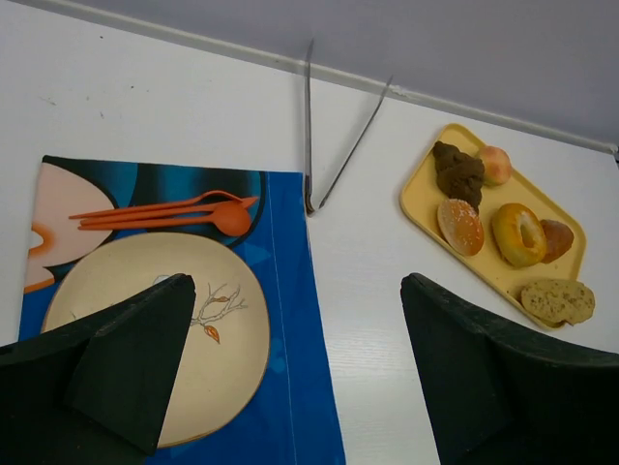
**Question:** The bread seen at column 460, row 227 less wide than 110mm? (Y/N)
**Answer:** Y

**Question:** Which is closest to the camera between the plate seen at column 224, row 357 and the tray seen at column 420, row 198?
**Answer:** The plate is in front.

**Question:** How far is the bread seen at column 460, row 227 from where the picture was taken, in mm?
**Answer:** It's about 500mm away.

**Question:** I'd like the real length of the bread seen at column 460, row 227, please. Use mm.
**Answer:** Around 82mm long.

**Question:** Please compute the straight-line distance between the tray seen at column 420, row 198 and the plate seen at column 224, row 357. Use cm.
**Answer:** 34.6cm

